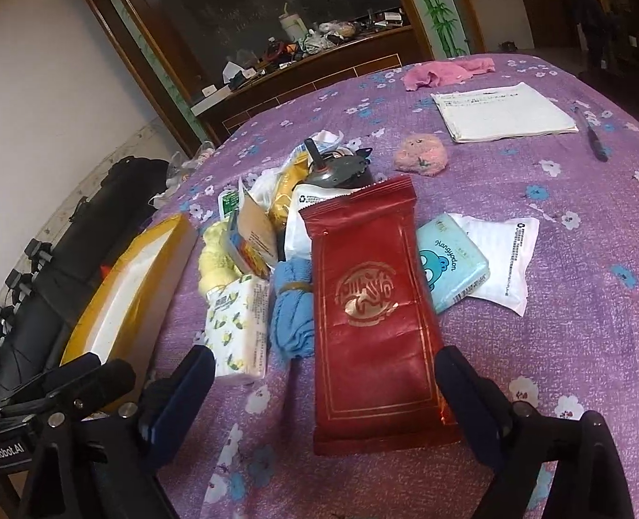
**Question:** What's the camera depth reading for the spot at pixel (446, 310) (cm)? Reply in plain English.
**Answer:** Approximately 16.7 cm.

**Question:** How far is the spot at pixel (126, 185) from me, looking through this camera (cm)? Reply in plain English.
**Answer:** Depth: 123.9 cm.

**Question:** Estimate the distance from the camera to the spot at pixel (347, 384). (Unit: cm) Reply in plain English.
**Answer:** I'd estimate 13.8 cm.

**Question:** the depth at the spot at pixel (221, 173) (cm)? Reply in plain English.
**Answer:** 56.2 cm from the camera.

**Question:** Depth-wise, the spot at pixel (332, 324) or the spot at pixel (122, 342): which comes first? Reply in plain English.
**Answer:** It's the spot at pixel (332, 324).

**Question:** The spot at pixel (446, 310) to the spot at pixel (332, 324), how far (cm)? Reply in plain English.
**Answer:** Estimated: 7.2 cm.

**Question:** What depth would a depth sensor at the camera report for the spot at pixel (360, 300) (cm)? Reply in plain English.
**Answer:** About 15.8 cm.

